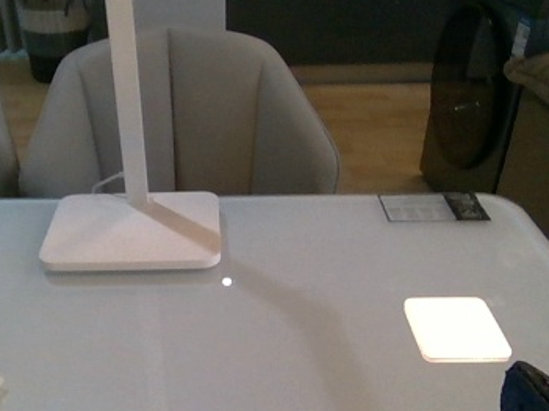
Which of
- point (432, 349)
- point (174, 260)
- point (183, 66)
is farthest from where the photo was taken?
point (183, 66)

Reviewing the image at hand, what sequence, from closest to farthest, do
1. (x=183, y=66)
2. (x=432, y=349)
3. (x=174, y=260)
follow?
(x=432, y=349), (x=174, y=260), (x=183, y=66)

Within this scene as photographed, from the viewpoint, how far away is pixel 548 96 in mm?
1690

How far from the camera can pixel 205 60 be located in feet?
3.499

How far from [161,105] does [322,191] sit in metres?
0.318

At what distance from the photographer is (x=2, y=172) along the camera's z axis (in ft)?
3.172

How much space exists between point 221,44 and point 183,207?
1.169 ft

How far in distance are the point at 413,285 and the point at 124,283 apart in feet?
1.111

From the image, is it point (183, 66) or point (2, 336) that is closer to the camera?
point (2, 336)

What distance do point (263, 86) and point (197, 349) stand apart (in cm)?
55.7

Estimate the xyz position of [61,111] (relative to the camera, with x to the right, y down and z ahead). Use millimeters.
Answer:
(-339, -151, 969)

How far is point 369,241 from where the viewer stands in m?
0.825

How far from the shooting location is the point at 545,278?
30.42 inches

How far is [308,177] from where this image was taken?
3.381 feet

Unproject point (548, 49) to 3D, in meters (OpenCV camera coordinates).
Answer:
(0.742, -0.426, 1.837)

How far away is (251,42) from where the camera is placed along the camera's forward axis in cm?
107.5

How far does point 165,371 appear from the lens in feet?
1.958

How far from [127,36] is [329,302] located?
1.250ft

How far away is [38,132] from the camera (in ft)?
3.143

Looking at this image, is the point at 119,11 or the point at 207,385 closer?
the point at 207,385

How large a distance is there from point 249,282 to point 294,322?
0.281 feet

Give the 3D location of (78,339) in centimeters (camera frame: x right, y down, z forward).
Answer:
(-20.4, 14.0, 62.5)

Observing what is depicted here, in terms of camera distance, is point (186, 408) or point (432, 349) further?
point (432, 349)
